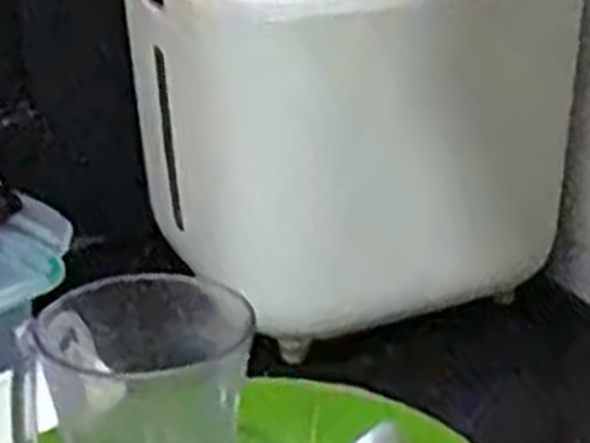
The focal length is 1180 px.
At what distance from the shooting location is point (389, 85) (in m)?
0.77

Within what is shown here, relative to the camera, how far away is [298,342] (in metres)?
0.78

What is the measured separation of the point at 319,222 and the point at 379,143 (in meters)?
0.07

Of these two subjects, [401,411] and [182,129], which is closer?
[401,411]

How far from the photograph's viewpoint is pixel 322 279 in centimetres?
78.8

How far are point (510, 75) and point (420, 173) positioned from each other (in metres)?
0.09

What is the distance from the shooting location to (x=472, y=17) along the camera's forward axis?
0.76 m

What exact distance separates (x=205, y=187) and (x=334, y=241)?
92mm

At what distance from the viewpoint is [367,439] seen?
58.2cm

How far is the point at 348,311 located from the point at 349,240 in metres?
0.05

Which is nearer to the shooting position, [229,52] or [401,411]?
[401,411]

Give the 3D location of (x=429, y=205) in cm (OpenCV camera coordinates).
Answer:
(9.2, -1.1, 79.8)

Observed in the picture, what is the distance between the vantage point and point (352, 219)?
0.79 metres

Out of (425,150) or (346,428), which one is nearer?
(346,428)

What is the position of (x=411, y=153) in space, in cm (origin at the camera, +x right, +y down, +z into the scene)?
(7.8, -4.5, 78.4)

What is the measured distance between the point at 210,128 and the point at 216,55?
5.1cm

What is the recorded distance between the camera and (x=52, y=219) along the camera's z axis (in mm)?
769

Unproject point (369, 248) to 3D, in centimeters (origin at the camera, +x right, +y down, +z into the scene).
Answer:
(5.0, 1.8, 79.3)

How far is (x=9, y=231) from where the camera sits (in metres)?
0.75

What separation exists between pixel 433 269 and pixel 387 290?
0.04 metres

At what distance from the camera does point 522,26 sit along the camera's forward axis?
0.76 meters
